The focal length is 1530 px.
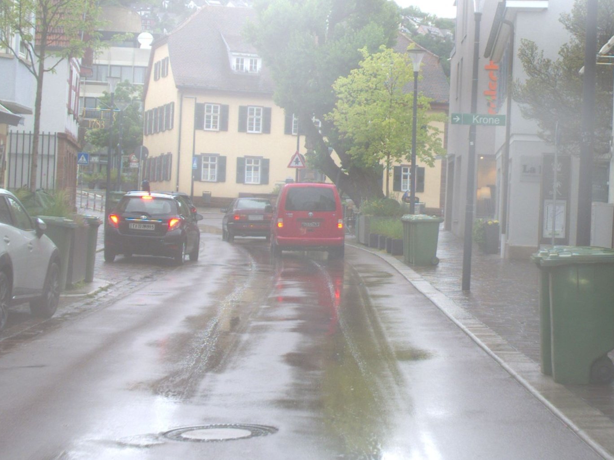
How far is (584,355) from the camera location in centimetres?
1218

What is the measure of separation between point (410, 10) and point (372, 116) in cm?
1285

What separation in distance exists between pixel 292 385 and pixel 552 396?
6.80 ft

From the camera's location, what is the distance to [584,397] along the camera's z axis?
12.1 meters

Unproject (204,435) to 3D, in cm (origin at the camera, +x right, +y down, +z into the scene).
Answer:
(-65, 130, 979)

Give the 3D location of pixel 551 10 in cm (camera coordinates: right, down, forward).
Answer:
(598, -535, 3734)

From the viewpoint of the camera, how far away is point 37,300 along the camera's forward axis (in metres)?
17.2

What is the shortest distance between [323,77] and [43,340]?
40230 millimetres

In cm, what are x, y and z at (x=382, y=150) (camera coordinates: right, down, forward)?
(233, -245, 4742)

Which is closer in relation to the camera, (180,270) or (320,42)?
(180,270)

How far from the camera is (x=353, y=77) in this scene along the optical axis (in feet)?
155

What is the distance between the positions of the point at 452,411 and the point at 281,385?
187 centimetres

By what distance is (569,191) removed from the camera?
32771 millimetres

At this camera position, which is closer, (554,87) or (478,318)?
(478,318)

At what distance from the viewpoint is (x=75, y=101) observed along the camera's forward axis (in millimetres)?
49886

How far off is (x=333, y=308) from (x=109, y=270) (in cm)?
985

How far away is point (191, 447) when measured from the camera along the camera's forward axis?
9301mm

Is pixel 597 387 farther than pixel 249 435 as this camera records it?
Yes

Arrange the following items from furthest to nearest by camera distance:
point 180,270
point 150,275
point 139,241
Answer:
point 139,241
point 180,270
point 150,275

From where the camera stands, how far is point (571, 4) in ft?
122

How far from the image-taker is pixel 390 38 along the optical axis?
52871mm

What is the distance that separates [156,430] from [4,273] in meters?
5.99

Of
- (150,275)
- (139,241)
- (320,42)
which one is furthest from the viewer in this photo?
(320,42)
